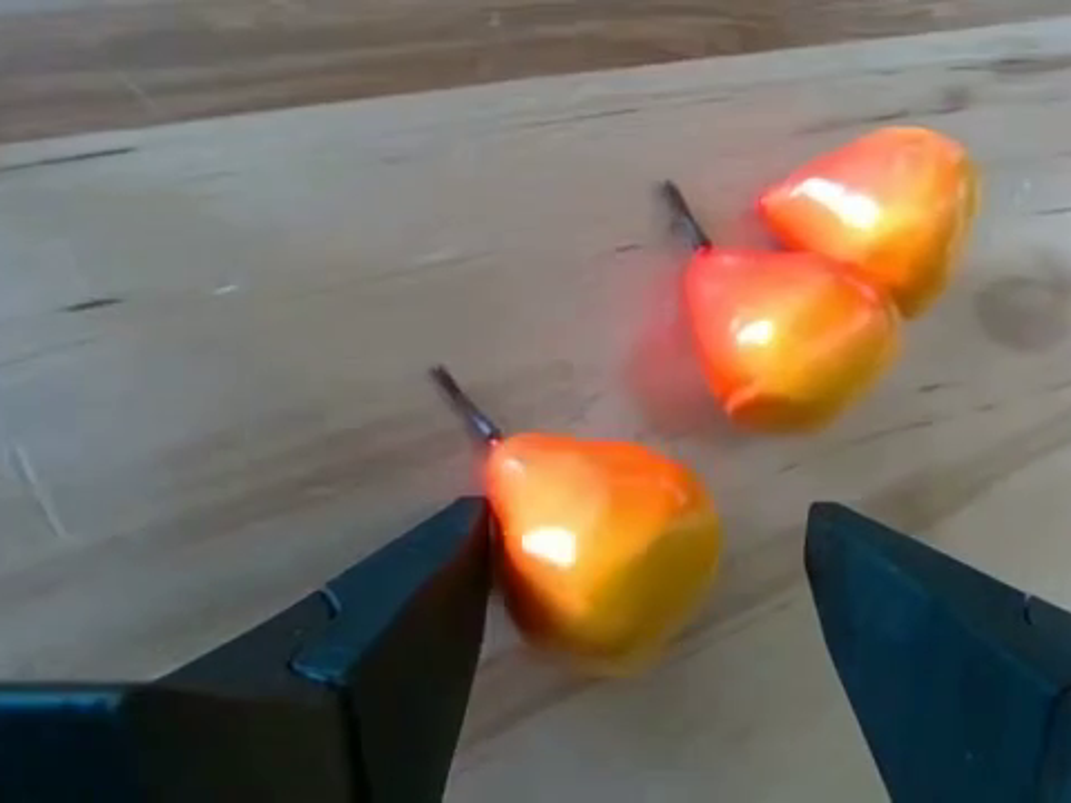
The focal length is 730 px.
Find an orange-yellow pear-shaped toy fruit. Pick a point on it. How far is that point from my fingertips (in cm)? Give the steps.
Where the fingertips would meet: at (647, 534), depth: about 11.0 cm
Orange-yellow pear-shaped toy fruit: at (871, 208), depth: about 11.7 cm
Forward = object depth - fingertip depth = 11.7 - 11.0 = 0.7 cm
Right of the fingertips: about 3.7 cm
Down from the fingertips: about -5.2 cm
Straight-line distance = sqrt(forward^2 + right^2 + down^2) = sqrt(0.7^2 + 3.7^2 + (-5.2)^2) = 6.4 cm
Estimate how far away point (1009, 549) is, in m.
0.150
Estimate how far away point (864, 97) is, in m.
0.148
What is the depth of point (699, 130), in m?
0.132
